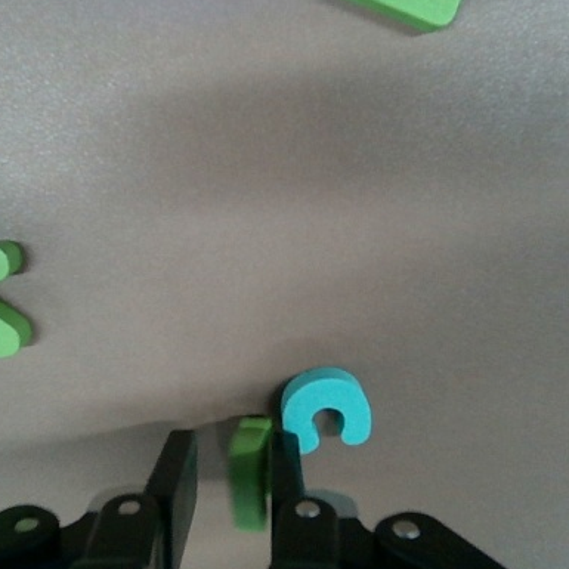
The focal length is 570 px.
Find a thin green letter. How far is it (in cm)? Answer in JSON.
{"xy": [249, 473], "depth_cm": 15.2}
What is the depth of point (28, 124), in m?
0.14
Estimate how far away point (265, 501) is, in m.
0.16
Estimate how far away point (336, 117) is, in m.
0.15
